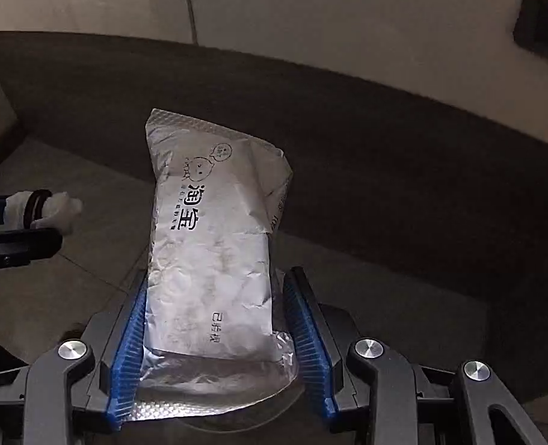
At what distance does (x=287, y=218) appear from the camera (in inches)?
31.35

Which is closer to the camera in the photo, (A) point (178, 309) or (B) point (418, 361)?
(A) point (178, 309)

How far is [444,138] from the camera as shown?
479 millimetres

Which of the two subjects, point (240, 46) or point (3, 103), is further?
point (3, 103)

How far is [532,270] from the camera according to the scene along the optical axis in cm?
58.5

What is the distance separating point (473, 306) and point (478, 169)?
0.38 metres

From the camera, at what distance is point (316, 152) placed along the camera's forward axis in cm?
60.8

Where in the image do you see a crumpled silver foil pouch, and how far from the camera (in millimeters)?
(214, 244), 103 millimeters

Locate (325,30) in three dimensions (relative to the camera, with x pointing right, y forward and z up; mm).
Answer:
(33, 190, 108)

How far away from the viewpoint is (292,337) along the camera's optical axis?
0.341 ft

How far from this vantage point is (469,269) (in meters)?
0.67

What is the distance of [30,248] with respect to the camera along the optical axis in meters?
0.16

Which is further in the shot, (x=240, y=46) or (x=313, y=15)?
(x=240, y=46)

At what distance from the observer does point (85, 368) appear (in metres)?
0.07

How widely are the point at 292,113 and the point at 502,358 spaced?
599 mm

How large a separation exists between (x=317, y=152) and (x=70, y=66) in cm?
56.5

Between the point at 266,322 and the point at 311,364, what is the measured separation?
17mm

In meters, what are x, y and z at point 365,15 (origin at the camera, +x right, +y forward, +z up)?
(0.053, 0.174, 0.109)
